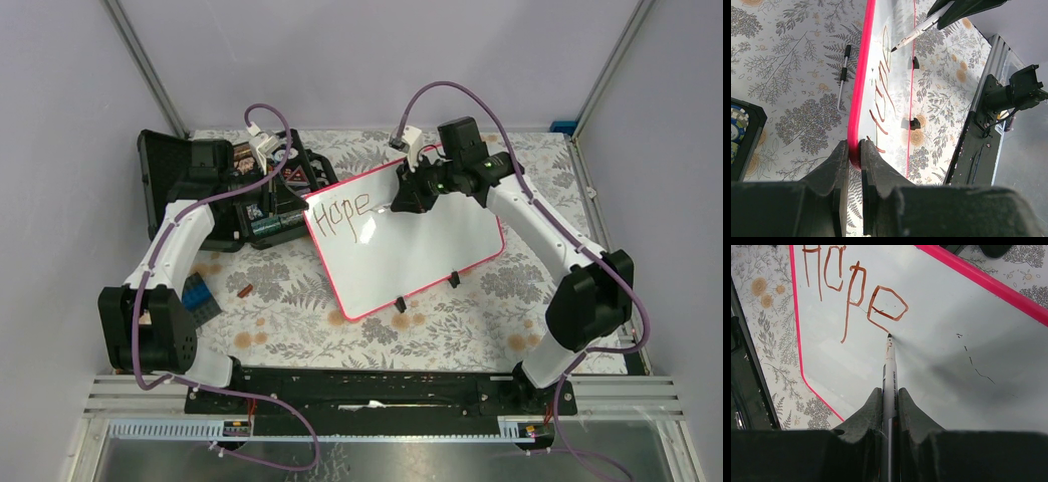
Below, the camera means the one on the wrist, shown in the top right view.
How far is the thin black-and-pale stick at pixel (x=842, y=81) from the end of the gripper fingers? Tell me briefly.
Right now, the thin black-and-pale stick at pixel (x=842, y=81) is 28 centimetres from the gripper tips.
